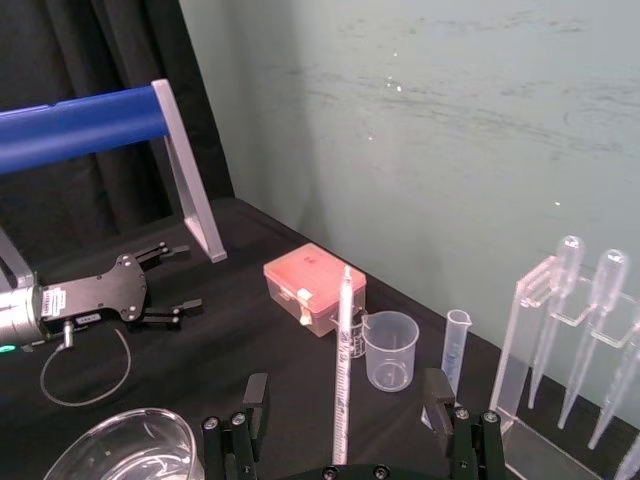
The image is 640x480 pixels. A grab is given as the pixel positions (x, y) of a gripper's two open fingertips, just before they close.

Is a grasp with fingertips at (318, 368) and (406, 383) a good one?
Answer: No

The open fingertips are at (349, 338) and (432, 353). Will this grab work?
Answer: Yes

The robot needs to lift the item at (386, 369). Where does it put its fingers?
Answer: [[353, 349], [428, 352]]

